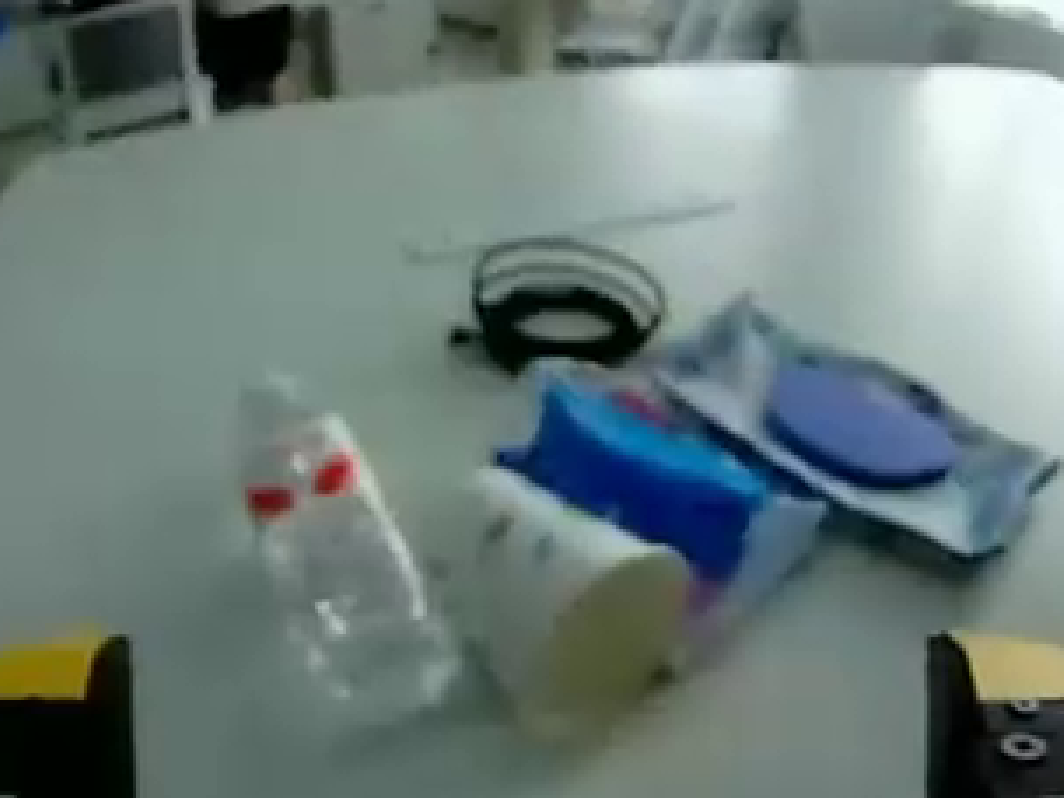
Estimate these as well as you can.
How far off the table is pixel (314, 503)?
roughly 5.3 centimeters
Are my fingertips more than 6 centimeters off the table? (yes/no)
yes
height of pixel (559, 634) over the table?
roughly 5.1 centimeters
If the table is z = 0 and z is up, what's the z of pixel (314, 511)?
roughly 5.2 centimeters
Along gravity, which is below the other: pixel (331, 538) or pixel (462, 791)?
pixel (462, 791)
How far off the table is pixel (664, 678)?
roughly 0.0 centimeters
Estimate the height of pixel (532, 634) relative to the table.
roughly 5.1 centimeters
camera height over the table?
roughly 22.9 centimeters
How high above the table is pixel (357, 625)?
roughly 3.2 centimeters
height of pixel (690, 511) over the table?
roughly 3.7 centimeters
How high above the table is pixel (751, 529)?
roughly 4.2 centimeters
